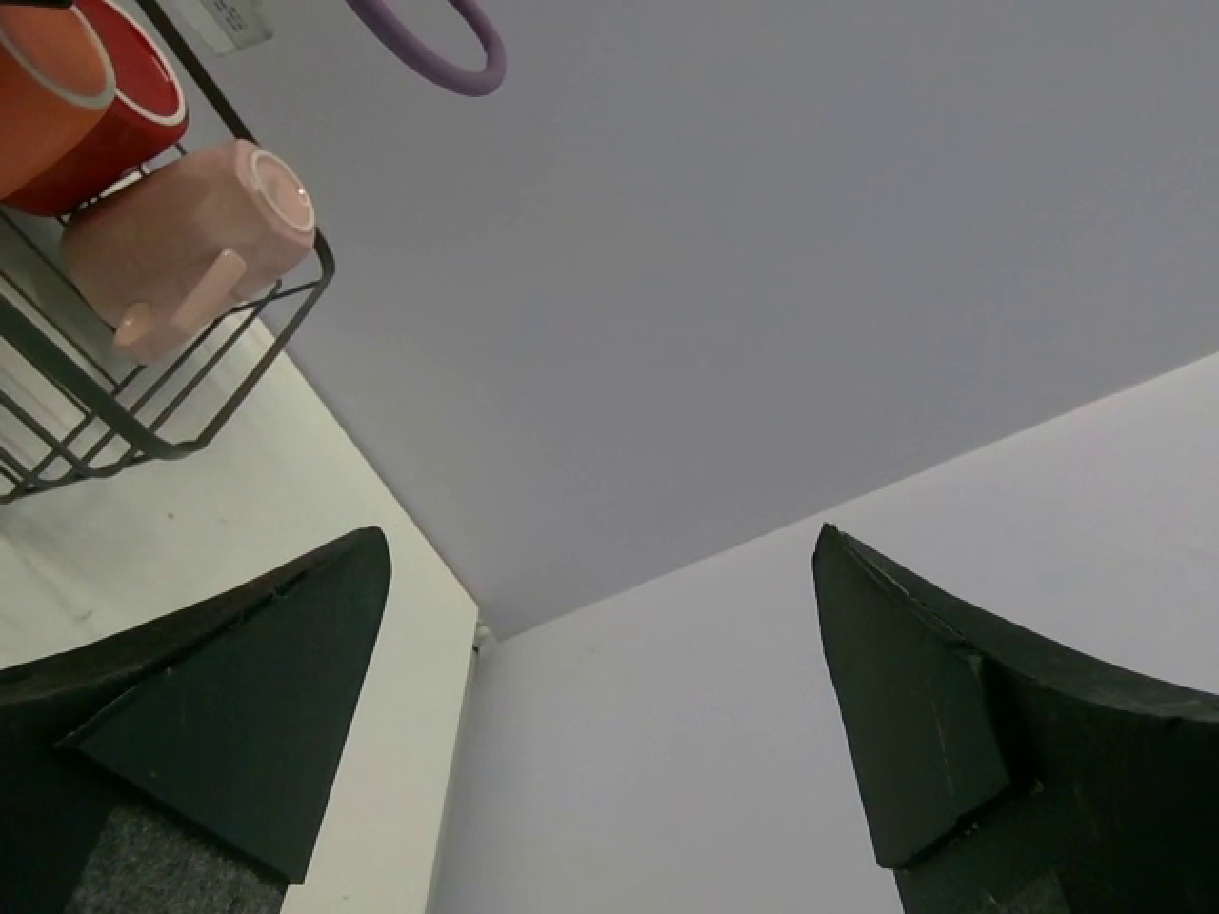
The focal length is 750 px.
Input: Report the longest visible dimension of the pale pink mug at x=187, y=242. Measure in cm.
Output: ~12.7 cm
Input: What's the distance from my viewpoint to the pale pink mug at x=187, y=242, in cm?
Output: ~38.2 cm
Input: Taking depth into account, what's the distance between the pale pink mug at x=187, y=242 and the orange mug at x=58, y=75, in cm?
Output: ~9.9 cm
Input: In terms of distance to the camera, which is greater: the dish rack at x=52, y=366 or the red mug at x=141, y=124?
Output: the red mug
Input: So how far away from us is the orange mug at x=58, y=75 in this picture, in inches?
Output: ~11.4 in
